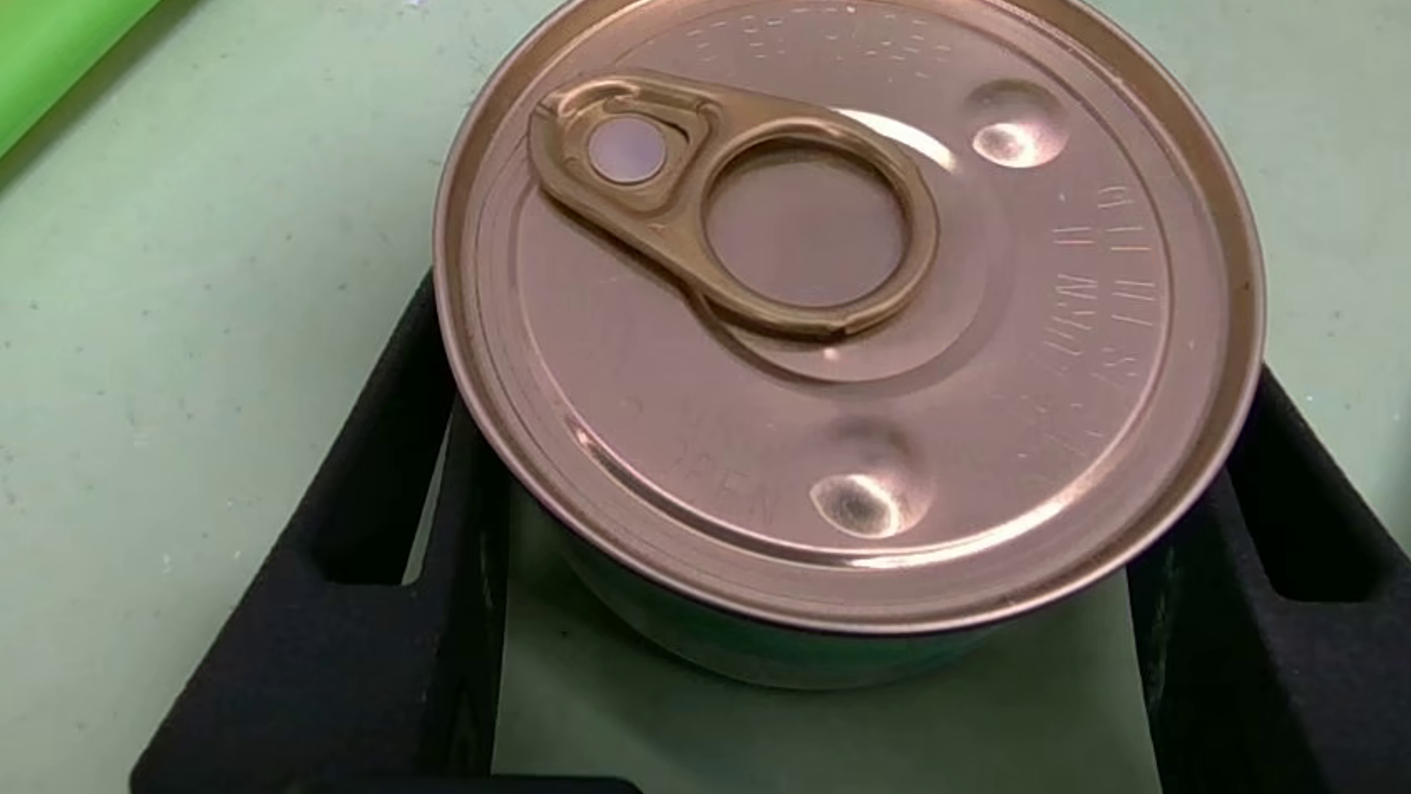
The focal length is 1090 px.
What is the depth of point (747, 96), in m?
0.107
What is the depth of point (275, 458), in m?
0.136
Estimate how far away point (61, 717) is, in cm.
12.2
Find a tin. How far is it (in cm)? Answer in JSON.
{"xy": [849, 257], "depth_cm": 10.1}
